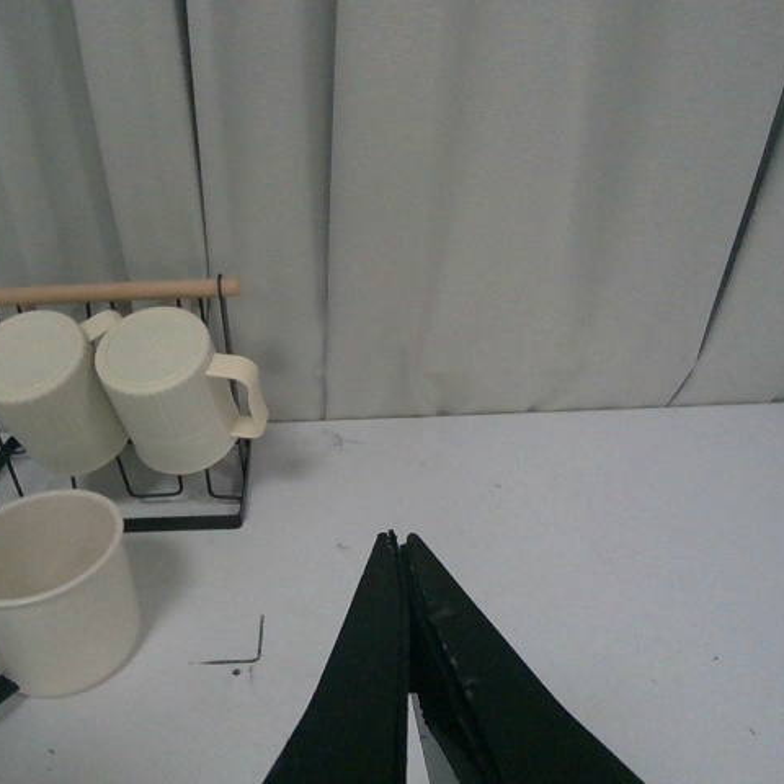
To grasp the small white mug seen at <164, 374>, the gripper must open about nine centimetres.
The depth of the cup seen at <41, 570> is forty-two centimetres.
